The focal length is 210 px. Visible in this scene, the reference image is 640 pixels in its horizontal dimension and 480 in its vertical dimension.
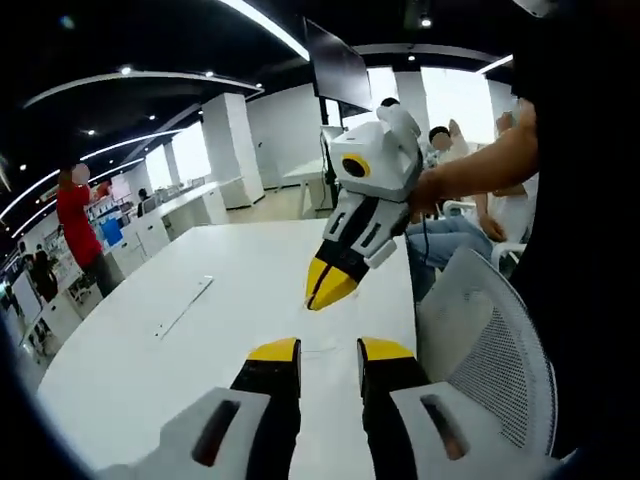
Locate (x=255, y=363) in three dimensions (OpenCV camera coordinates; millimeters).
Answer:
(-32, 57, 82)

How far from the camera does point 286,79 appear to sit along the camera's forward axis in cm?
391.4

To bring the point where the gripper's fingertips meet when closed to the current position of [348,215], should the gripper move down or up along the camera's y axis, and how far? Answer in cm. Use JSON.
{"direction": "up", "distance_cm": 7.6}

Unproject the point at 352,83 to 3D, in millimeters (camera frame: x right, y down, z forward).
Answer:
(134, -751, 804)

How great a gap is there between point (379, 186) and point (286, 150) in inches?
203.13

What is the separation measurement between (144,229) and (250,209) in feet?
7.933

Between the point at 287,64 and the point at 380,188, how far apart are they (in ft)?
15.806

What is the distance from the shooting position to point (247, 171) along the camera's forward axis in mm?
4155

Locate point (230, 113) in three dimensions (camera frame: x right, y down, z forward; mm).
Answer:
(-1976, -2660, 3538)

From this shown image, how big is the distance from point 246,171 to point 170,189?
206.3 cm

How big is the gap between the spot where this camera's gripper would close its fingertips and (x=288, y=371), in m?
0.048

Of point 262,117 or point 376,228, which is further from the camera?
point 262,117

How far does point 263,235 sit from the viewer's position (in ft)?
2.829

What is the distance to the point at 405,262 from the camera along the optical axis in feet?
1.802

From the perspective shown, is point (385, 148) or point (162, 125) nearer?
point (385, 148)

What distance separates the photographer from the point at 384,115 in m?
0.161

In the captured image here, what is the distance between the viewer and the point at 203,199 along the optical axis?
2.670m

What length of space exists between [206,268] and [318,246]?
1.370 feet

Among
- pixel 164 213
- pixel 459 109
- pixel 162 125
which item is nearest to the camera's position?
pixel 164 213

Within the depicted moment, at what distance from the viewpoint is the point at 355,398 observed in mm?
256

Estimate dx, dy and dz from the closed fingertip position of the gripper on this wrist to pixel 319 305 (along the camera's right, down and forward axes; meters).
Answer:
(-0.002, 0.011, 0.068)

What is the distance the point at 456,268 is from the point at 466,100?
14.394ft

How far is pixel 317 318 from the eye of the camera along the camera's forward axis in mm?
425

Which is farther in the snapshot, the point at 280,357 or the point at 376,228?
the point at 376,228

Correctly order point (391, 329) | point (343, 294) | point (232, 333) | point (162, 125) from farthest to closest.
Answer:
point (162, 125) → point (232, 333) → point (391, 329) → point (343, 294)

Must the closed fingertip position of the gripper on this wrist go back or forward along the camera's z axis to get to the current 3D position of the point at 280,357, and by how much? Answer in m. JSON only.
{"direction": "back", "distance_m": 0.035}

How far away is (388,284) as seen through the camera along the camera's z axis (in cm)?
48.5
